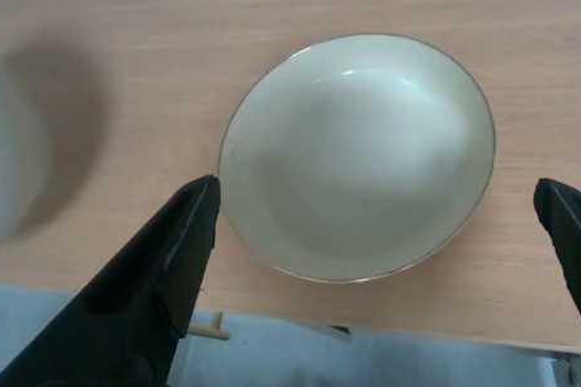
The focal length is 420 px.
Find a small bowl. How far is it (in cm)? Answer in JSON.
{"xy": [358, 155], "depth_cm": 24.9}
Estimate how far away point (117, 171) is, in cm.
28.7
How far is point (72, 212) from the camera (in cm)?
28.0
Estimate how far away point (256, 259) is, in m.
0.235
